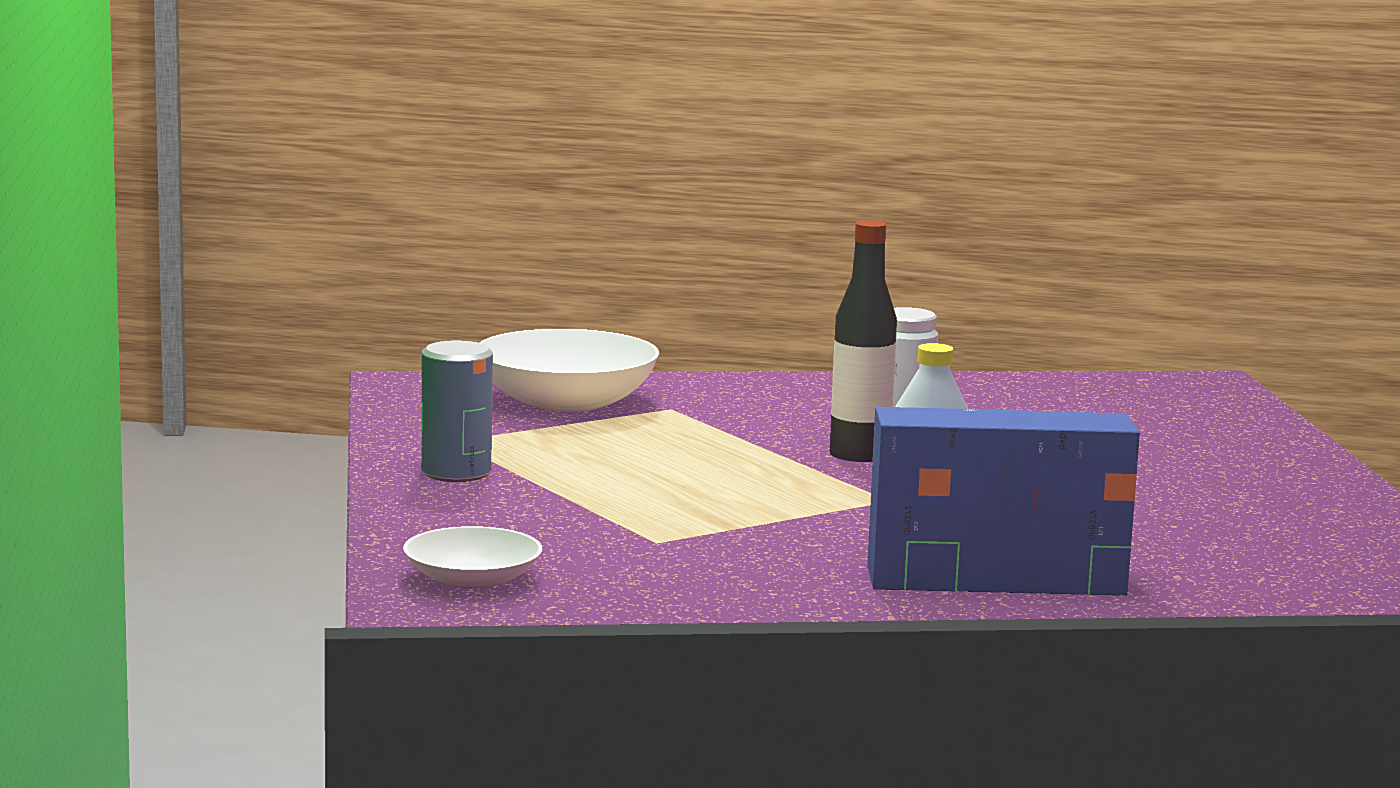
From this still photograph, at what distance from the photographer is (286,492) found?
5.27 m

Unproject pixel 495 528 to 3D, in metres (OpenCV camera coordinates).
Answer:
(-0.174, 0.114, 2.232)

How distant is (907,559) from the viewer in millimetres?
2185

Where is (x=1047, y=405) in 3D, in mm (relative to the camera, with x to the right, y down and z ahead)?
(370, 12, 2793)

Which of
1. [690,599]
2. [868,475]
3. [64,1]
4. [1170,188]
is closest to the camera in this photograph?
[690,599]

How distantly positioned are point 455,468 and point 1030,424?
572mm

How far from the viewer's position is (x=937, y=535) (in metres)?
2.18

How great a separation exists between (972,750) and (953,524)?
0.50 metres

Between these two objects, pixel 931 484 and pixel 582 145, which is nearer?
pixel 931 484

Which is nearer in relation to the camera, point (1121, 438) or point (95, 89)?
point (1121, 438)

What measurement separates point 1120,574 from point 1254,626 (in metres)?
0.50

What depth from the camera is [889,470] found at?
216.5 cm

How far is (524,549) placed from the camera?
220.8 cm

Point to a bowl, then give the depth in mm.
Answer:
(569, 358), 2815 mm

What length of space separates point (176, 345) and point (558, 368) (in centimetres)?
294.4

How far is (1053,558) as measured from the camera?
7.175 ft

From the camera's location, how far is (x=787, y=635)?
1.66m

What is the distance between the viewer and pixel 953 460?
2.16 meters
